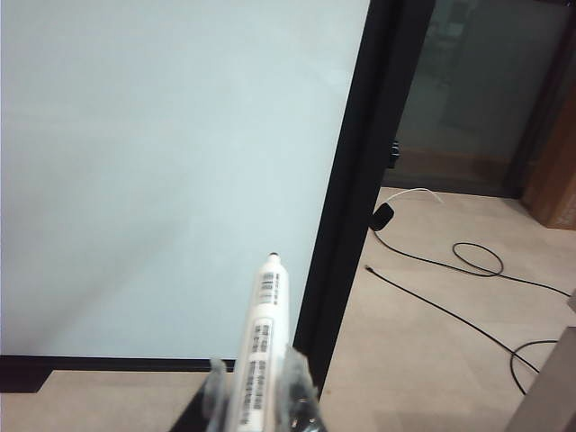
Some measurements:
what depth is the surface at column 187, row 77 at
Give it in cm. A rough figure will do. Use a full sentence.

From the lens, the surface at column 187, row 77 is about 26cm away.

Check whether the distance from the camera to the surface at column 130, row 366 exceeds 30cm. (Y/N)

Y.

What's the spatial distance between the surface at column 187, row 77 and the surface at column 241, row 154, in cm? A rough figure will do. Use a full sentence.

A straight line from the surface at column 187, row 77 to the surface at column 241, row 154 would be 6cm long.

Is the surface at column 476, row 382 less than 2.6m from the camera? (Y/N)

Y.

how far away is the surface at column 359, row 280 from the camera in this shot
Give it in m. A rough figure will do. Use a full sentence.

Measured from the camera, the surface at column 359, row 280 is 1.75m away.

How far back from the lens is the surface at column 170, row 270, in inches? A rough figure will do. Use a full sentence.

From where the picture was taken, the surface at column 170, row 270 is about 13in away.

